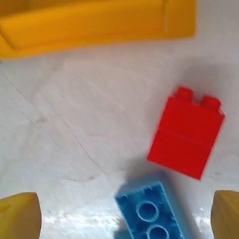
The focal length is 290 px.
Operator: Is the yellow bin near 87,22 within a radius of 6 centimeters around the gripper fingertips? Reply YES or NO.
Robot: NO.
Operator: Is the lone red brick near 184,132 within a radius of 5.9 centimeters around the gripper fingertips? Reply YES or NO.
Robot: NO.
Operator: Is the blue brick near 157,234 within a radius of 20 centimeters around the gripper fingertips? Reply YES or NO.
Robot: YES.
